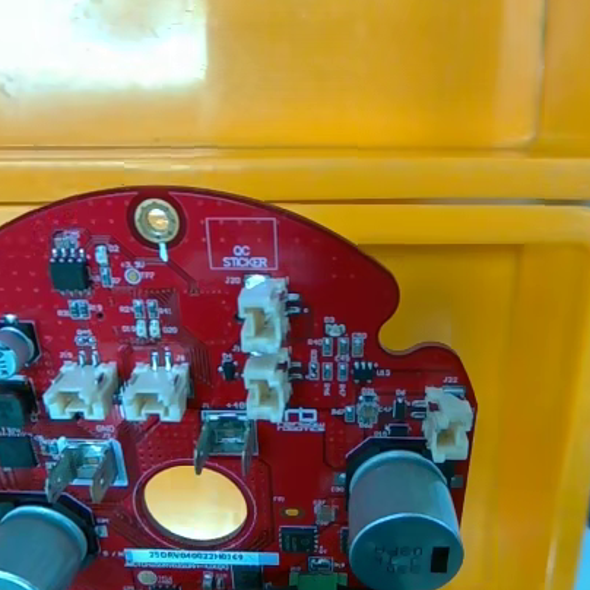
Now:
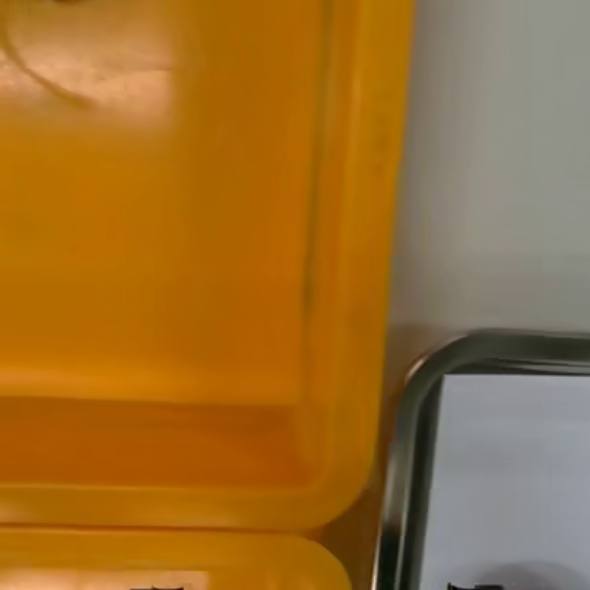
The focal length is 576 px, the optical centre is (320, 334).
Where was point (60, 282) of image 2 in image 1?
[325, 26]
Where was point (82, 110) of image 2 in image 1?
out of view
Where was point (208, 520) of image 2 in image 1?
[519, 190]
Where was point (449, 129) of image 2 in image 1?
out of view
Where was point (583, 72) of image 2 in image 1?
out of view
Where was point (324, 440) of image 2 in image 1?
out of view
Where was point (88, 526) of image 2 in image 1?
[416, 199]
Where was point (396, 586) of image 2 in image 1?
out of view
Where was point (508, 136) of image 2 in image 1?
out of view
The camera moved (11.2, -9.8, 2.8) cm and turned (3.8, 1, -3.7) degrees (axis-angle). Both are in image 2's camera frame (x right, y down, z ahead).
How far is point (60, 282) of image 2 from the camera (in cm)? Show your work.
In image 1: (325, 26)
Lens distortion: small
Corrected for the turn = (325, 26) rotated by (-3.8, -1, 3.7) degrees = (333, 74)
Shift in x = 333 - 60 = 273 px
Pixels from centre = 333 - 320 = 13 px
Depth = (focal length * move right - pixels from centre * move ahead) / shift = (576 * 11.2 - 13 * 2.8) / 273 = (6451.2 - 36.4) / 273 = 6414.8 / 273 = 23.5 cm
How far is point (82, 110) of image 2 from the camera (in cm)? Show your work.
In image 1: out of view, so can't triangulate
Depth by eye: about 21.8 cm
